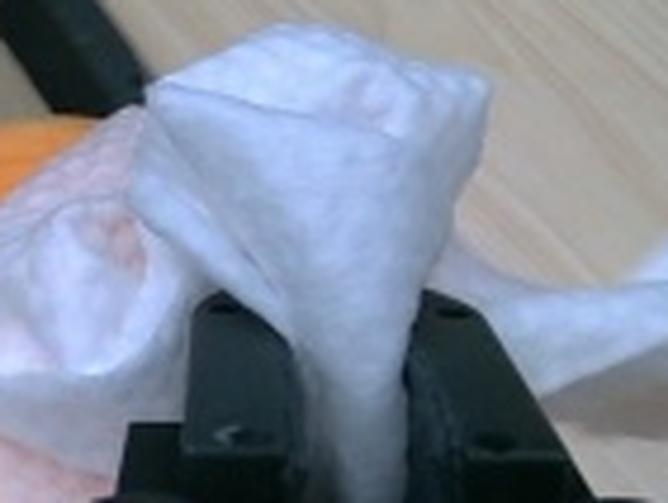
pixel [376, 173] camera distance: 8.4 cm
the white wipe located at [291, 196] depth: 8.3 cm
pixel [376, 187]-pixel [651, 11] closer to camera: pixel [376, 187]
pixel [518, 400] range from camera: 7.9 cm
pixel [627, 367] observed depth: 9.7 cm
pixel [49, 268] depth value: 9.0 cm
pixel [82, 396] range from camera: 8.7 cm
